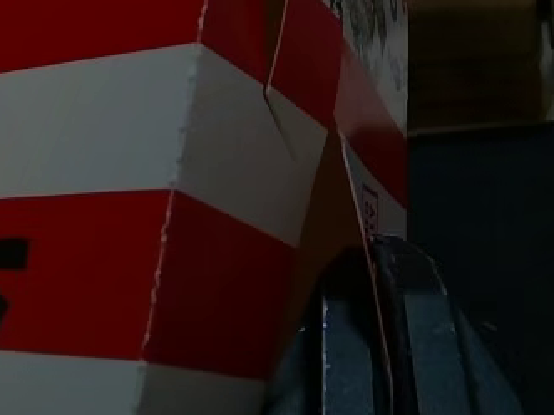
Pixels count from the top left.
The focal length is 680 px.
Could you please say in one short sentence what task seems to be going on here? The gripper seems to be grasping a flap of a striped cardboard box.
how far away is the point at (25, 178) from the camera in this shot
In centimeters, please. 8.6 centimetres from the camera.
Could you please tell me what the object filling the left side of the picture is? It is a cardboard box with red and white stripes.
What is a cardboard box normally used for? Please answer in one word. Storage
